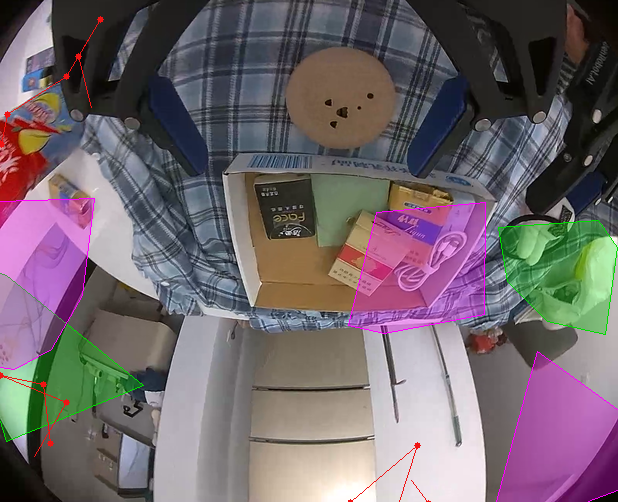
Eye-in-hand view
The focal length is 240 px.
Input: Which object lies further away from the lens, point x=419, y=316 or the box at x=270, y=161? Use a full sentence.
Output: Between point x=419, y=316 and the box at x=270, y=161, the more distant from the lens is point x=419, y=316.
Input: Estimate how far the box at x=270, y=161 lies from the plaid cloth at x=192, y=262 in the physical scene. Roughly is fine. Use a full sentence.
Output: distance from the plaid cloth at x=192, y=262 to the box at x=270, y=161 is roughly 15 centimeters
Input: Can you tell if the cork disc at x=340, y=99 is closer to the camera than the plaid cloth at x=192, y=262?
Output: yes
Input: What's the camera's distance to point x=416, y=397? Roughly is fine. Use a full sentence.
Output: Seen from the camera, point x=416, y=397 lies at a depth of 120 centimeters.
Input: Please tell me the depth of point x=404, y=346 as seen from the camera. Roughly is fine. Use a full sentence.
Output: The depth of point x=404, y=346 is 149 centimeters.
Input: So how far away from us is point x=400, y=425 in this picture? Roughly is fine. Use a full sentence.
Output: Looking through the camera, point x=400, y=425 is about 108 centimeters away.
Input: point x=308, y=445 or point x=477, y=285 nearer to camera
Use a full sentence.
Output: Between point x=308, y=445 and point x=477, y=285, the one closer to the camera is point x=477, y=285.
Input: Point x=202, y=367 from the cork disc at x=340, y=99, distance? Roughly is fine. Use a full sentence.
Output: The actual distance between point x=202, y=367 and the cork disc at x=340, y=99 is close to 127 centimeters.
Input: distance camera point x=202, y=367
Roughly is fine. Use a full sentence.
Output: The distance between the lens and point x=202, y=367 is 101 centimeters.
